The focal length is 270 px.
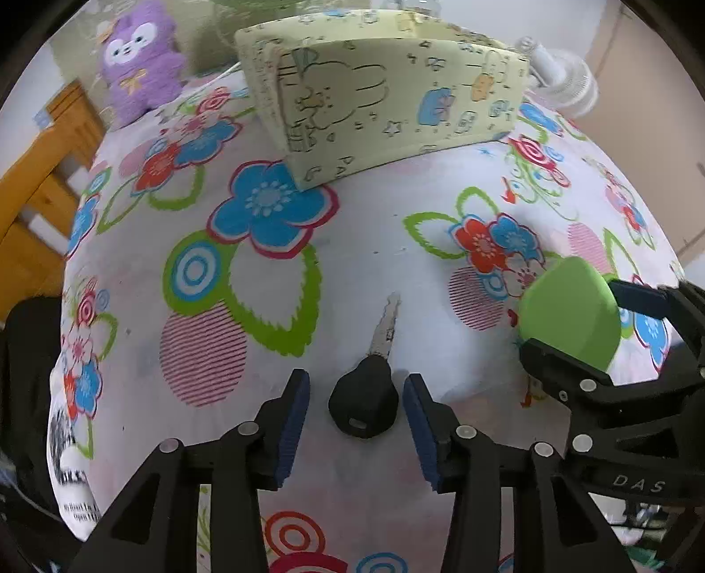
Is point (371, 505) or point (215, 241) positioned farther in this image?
point (215, 241)

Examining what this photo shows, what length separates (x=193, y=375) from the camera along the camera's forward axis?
12.2 centimetres

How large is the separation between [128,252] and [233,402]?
148 mm

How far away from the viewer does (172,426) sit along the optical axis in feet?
0.36

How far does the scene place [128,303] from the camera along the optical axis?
0.14 meters

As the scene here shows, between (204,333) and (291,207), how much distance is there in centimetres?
9.4

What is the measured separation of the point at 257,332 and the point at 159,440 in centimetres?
8.9

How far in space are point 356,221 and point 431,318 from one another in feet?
0.24

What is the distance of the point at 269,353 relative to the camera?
129 mm

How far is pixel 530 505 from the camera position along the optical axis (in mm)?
42

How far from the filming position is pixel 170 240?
0.16 metres

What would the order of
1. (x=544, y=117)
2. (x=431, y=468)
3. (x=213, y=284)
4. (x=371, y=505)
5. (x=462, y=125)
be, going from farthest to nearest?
(x=544, y=117), (x=462, y=125), (x=213, y=284), (x=371, y=505), (x=431, y=468)

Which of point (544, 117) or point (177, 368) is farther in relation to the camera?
point (544, 117)

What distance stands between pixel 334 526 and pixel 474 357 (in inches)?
4.42

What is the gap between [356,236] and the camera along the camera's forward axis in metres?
0.16

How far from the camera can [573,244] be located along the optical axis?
164 mm

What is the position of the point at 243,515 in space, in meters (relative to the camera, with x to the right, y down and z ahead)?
(-0.024, 0.049, 0.040)

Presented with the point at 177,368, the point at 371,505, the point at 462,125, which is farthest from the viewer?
the point at 462,125

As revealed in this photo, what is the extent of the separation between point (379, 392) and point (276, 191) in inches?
5.61

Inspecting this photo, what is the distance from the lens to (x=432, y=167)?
0.613 ft

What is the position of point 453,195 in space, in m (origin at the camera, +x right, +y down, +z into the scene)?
(0.070, -0.064, 0.175)

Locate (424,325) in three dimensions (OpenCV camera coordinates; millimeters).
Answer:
(37, 20, 136)

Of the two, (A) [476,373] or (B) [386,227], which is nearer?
(A) [476,373]
